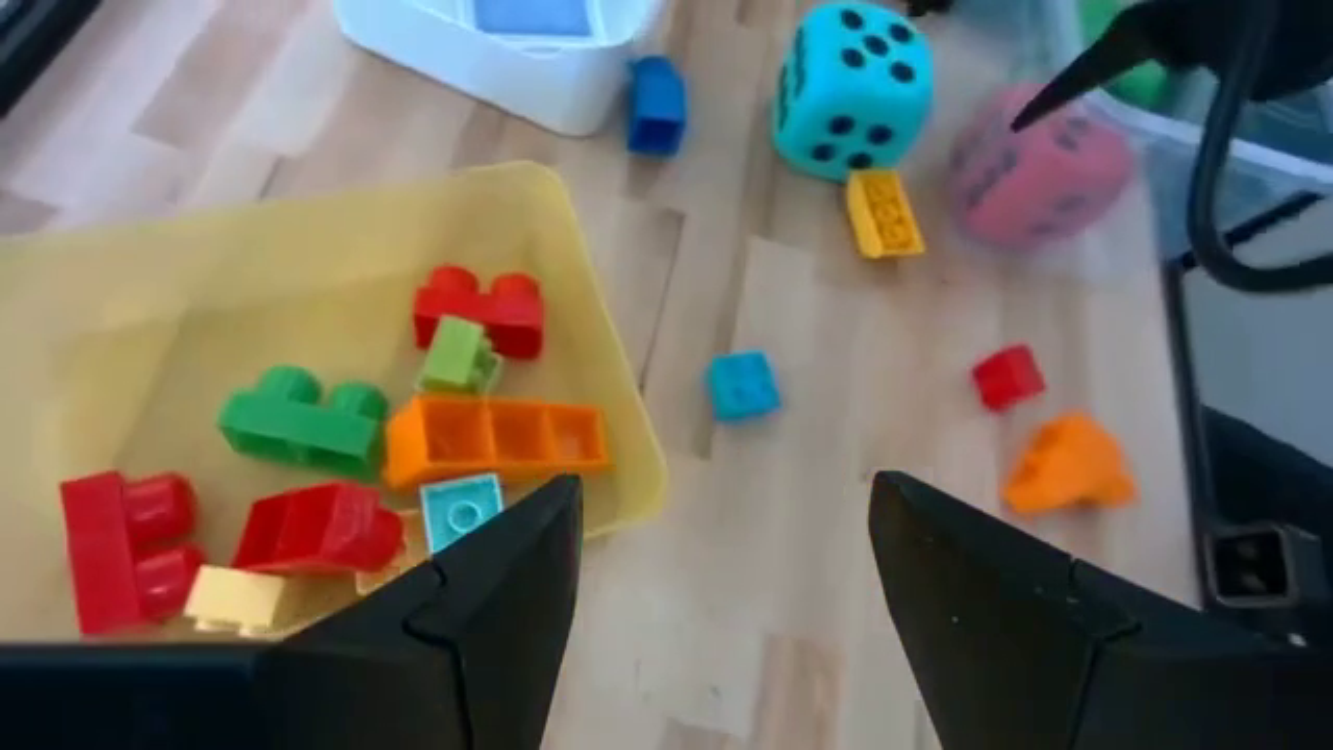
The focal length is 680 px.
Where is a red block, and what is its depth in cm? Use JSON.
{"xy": [128, 517], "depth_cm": 27.4}
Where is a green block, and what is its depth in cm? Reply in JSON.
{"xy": [275, 423], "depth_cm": 29.6}
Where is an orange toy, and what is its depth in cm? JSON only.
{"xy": [1071, 467], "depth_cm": 38.7}
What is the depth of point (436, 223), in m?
0.366
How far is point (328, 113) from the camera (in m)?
0.398
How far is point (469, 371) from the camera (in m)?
0.303
